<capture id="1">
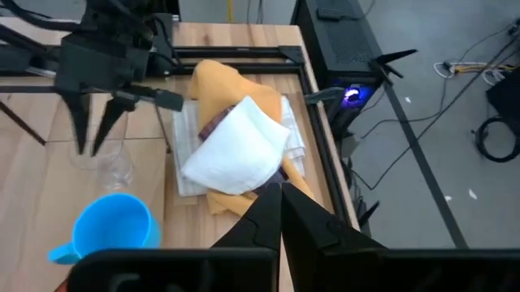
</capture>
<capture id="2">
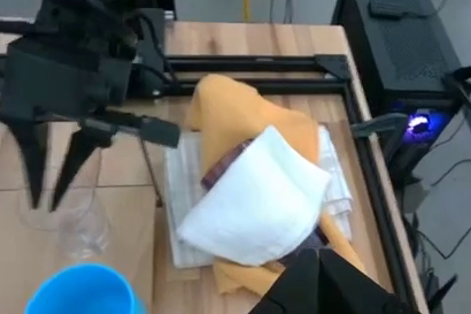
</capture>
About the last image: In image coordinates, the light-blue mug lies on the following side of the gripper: left.
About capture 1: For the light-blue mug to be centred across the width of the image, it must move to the right.
